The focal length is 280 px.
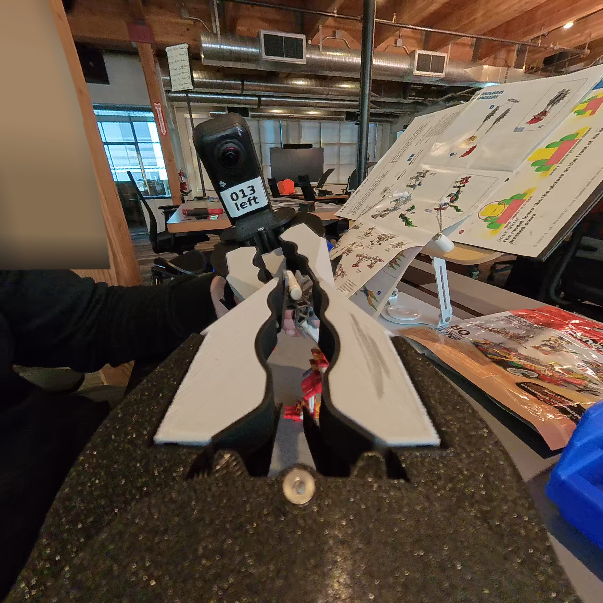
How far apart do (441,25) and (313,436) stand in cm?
684.3

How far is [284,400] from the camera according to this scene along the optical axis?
346 millimetres

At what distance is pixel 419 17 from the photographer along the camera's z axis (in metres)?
4.19

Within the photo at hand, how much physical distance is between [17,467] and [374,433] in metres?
0.33

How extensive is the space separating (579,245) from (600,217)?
0.500ft

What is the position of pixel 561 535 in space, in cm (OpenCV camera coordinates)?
(19.9, 18.0, 20.5)

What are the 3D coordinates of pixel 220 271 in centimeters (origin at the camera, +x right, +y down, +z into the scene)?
(-5.9, -2.1, 20.2)

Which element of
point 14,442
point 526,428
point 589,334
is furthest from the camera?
point 589,334

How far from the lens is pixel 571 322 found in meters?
0.49

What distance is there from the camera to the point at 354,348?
0.291ft

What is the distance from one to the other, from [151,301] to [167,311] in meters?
0.03

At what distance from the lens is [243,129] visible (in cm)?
21.7

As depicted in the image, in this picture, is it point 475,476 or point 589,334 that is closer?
point 475,476

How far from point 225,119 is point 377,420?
240 mm

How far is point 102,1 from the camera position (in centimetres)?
387.4

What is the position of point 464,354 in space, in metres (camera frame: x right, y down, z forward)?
(0.231, 0.076, 0.390)

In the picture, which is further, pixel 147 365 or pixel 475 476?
pixel 147 365

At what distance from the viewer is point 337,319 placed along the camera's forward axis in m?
0.10

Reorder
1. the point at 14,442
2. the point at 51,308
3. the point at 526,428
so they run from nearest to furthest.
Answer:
the point at 14,442, the point at 526,428, the point at 51,308

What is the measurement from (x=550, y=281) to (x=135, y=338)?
166.1 cm

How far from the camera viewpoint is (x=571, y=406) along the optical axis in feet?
0.96

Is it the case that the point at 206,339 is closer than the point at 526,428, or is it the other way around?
the point at 206,339

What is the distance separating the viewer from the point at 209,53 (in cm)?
401.7
